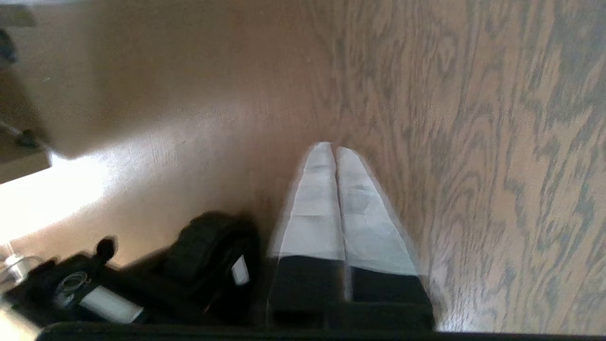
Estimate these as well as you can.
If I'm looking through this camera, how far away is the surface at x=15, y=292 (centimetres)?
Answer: 30.9 cm
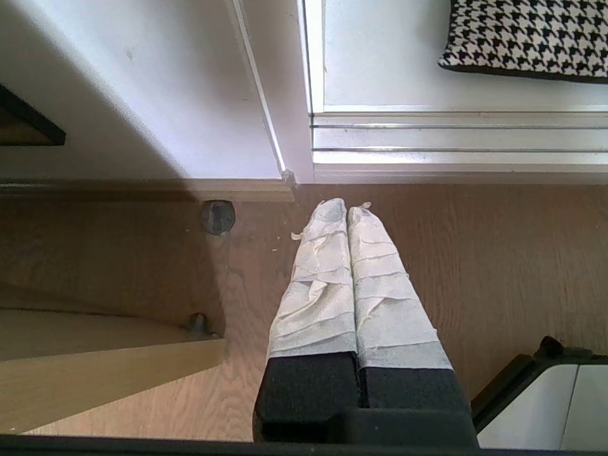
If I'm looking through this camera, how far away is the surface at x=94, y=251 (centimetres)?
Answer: 71.4 cm
